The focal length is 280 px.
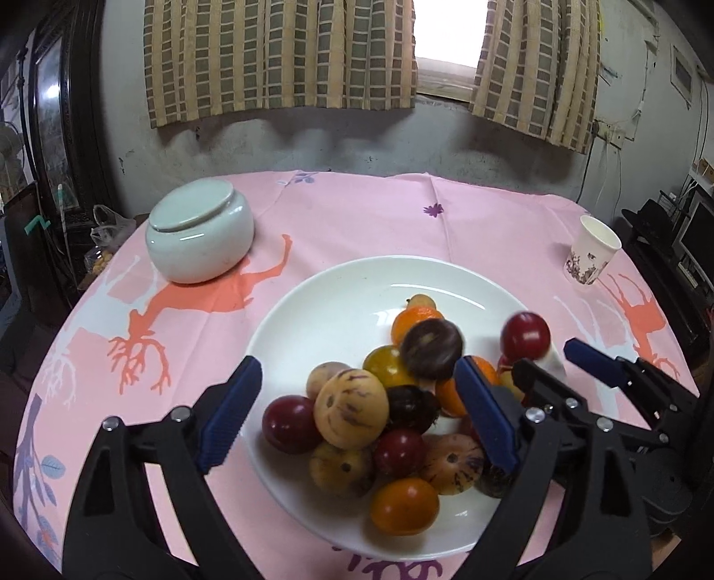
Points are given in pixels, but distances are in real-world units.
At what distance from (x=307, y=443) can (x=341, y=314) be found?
0.12 meters

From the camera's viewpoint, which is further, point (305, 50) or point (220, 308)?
point (305, 50)

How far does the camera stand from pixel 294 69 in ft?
1.90

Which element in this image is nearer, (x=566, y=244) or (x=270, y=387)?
(x=270, y=387)

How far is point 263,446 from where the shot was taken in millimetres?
144

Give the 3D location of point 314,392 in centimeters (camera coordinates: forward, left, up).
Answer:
(17.0, 2.8, -7.2)

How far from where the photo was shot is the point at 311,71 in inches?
23.23

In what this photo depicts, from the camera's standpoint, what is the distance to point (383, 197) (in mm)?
408

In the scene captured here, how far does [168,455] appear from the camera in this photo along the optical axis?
0.05m

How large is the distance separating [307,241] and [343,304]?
11.1cm

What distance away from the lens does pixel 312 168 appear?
0.89 m

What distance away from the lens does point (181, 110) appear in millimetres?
627

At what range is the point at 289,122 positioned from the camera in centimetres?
77.5

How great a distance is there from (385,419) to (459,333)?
0.07 metres

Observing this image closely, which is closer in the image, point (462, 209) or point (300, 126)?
point (462, 209)

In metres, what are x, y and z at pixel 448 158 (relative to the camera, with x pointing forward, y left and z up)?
(0.835, -0.314, 0.428)

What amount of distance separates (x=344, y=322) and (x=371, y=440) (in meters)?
0.13
